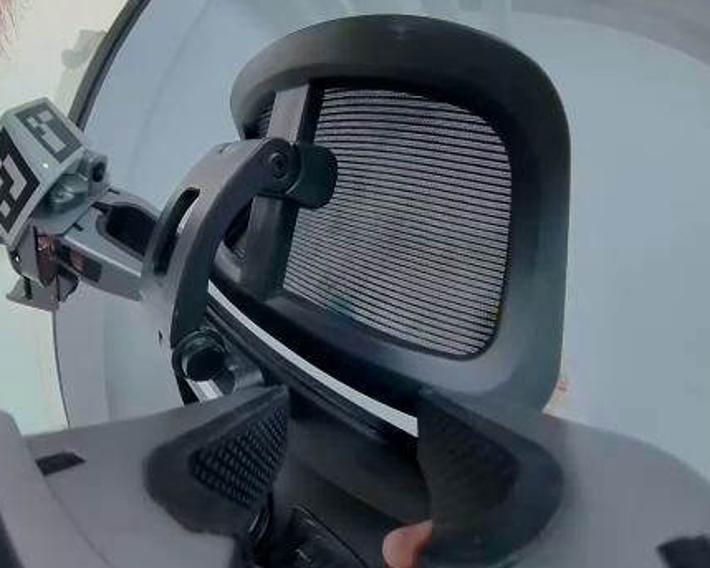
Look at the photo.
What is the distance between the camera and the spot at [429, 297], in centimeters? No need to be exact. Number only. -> 11
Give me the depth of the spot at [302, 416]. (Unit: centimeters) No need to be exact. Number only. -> 10
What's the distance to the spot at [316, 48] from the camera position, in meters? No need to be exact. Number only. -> 0.10
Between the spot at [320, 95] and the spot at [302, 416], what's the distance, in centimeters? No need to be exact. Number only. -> 16
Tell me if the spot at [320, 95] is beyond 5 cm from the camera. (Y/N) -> Y.
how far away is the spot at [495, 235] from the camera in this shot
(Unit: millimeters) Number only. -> 105
